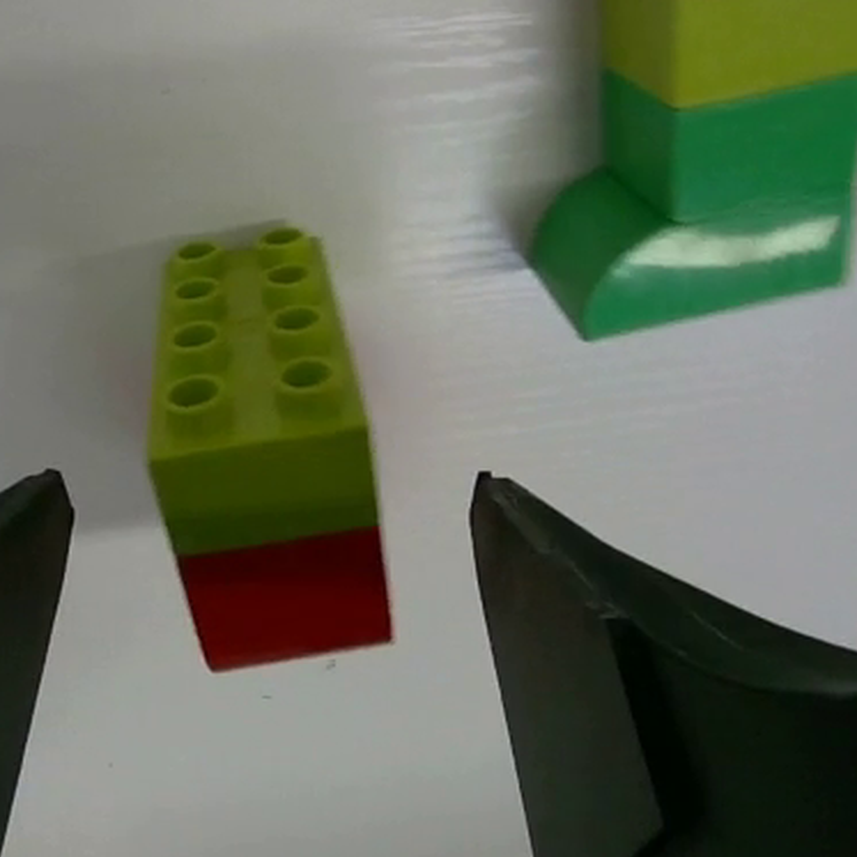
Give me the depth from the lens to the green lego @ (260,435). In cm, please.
It's roughly 12 centimeters from the lens.

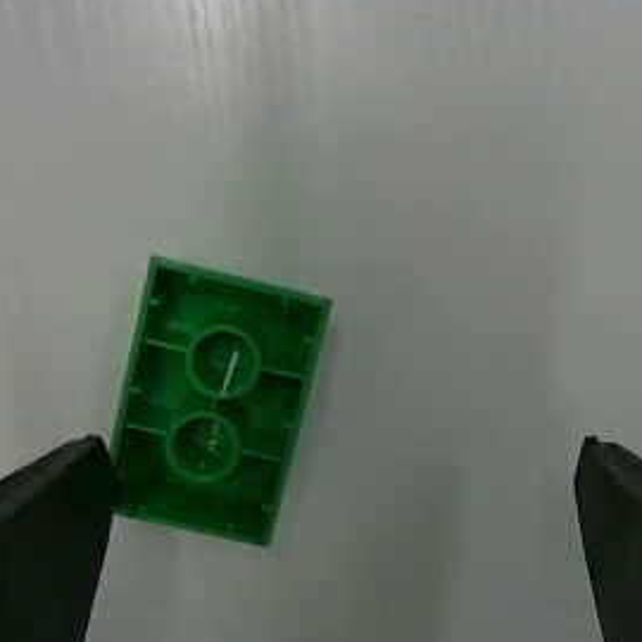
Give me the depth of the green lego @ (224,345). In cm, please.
It's roughly 16 centimeters from the lens.

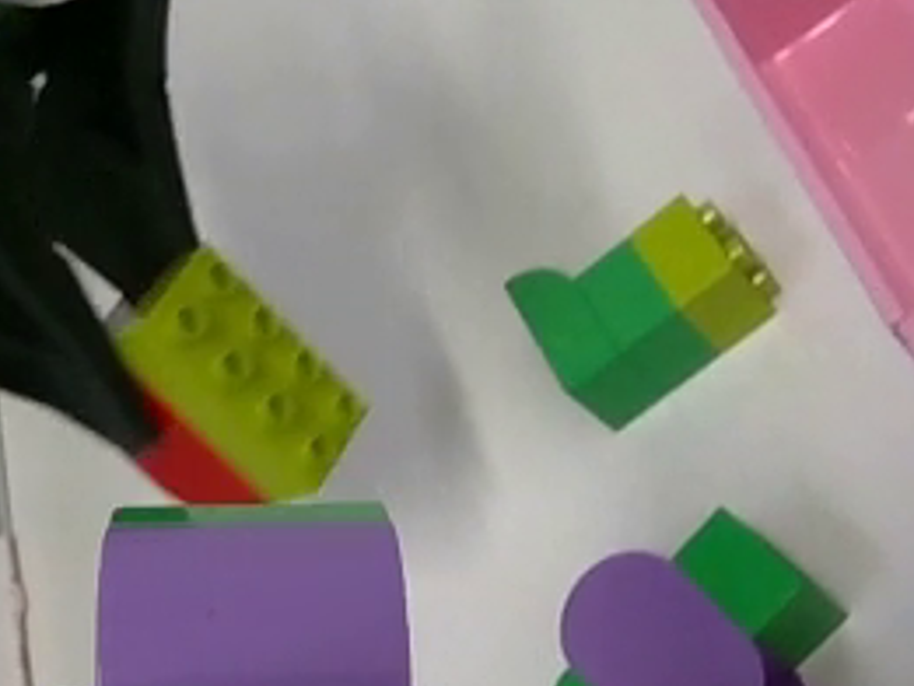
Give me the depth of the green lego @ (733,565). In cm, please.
It's roughly 34 centimeters from the lens.

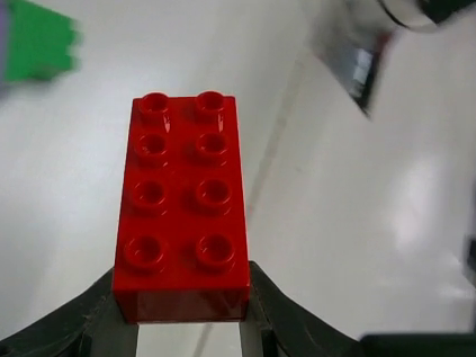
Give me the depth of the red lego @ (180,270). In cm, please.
It's roughly 10 centimeters from the lens.

